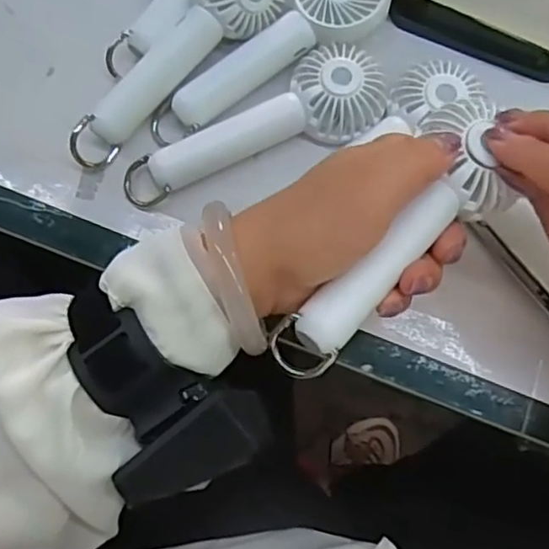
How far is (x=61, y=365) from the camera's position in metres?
0.265

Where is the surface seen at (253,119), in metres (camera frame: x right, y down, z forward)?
(-0.013, -0.091, 0.369)

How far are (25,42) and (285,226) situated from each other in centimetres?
24.6

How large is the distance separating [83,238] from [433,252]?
20.4cm

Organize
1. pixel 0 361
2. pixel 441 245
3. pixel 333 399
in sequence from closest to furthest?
pixel 0 361
pixel 441 245
pixel 333 399

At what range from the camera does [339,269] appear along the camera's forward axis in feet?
0.881

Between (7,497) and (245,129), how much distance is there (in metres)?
0.227

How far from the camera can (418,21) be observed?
38.6 cm

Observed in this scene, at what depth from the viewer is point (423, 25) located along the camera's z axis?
0.390 metres

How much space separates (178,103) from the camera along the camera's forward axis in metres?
0.368

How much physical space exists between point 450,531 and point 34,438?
53.6 centimetres

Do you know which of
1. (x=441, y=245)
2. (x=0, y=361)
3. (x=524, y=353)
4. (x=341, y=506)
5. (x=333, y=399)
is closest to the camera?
(x=0, y=361)

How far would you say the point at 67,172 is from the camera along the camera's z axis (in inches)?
14.84

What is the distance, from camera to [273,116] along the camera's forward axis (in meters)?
0.371

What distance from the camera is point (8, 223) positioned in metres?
0.373

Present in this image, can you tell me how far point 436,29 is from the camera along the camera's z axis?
388 mm

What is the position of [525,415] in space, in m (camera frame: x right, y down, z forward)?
(0.140, 0.079, 0.356)

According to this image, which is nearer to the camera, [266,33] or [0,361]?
[0,361]

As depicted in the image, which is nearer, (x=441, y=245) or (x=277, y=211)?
(x=277, y=211)

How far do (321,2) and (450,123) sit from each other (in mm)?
130

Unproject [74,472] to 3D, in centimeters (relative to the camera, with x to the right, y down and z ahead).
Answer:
(-8.5, 8.4, 27.0)

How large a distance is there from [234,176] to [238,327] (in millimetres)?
144
